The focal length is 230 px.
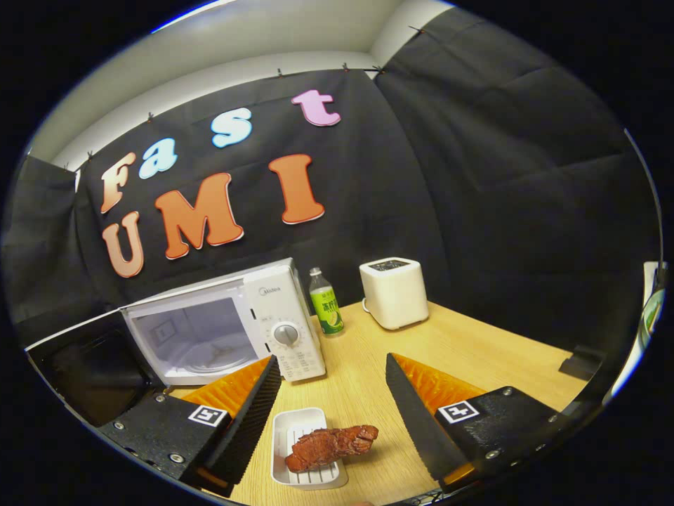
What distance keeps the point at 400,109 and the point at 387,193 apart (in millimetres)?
558

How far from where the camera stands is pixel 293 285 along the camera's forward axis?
342 mm

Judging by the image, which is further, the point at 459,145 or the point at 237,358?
the point at 459,145

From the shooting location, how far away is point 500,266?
65.3cm

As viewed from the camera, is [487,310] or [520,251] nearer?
[520,251]

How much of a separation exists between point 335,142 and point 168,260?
880mm

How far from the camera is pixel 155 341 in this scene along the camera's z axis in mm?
372

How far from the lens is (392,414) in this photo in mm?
232

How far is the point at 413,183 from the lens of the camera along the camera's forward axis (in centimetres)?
86.7

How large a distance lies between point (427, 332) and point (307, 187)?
26.90 inches

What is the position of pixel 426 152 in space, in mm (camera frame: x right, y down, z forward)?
(400, -505, 850)

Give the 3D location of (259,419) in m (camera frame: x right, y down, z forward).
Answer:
(-0.041, 0.103, 0.084)

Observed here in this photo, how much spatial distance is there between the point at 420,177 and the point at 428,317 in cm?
66.9

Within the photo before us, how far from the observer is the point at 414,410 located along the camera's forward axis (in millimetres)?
82

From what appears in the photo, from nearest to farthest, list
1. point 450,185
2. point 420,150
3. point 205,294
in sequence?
point 205,294, point 450,185, point 420,150

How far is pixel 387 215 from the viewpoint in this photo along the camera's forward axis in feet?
2.819

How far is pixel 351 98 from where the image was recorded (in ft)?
2.721
